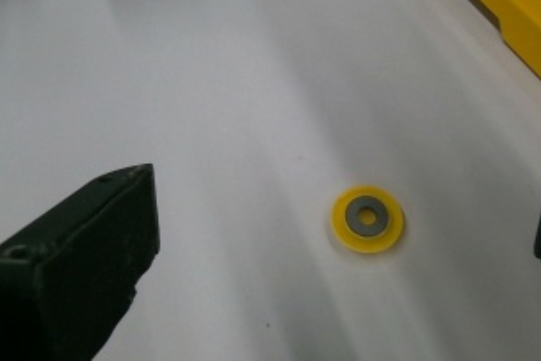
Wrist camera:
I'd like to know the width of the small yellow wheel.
2.9 cm
